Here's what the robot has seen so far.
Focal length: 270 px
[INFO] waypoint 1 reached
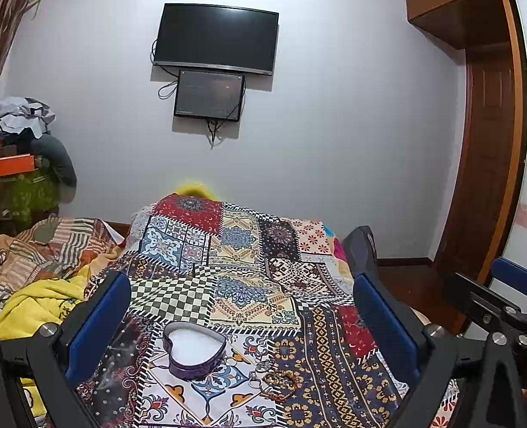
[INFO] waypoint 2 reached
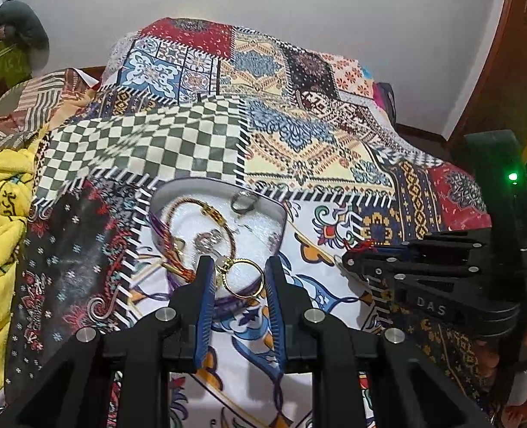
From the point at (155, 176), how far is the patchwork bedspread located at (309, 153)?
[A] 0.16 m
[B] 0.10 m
A
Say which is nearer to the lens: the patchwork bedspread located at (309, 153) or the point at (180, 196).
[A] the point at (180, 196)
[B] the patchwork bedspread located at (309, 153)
A
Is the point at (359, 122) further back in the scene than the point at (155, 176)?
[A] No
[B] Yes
B
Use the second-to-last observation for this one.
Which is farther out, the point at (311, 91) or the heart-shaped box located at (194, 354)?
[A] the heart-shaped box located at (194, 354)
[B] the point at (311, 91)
B
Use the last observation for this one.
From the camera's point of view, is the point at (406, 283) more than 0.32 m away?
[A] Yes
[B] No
B
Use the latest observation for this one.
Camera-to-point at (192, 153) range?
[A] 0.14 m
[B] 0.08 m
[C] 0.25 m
C
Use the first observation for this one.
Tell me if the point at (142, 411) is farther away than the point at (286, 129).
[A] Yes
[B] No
B
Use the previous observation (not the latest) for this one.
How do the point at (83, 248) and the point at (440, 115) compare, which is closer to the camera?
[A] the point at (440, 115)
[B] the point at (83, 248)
B
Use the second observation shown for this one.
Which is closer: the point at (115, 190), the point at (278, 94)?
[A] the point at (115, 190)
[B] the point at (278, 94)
A
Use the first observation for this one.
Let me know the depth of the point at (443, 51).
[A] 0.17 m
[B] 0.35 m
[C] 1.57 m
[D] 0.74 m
C
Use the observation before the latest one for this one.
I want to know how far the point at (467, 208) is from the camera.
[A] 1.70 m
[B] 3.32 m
A
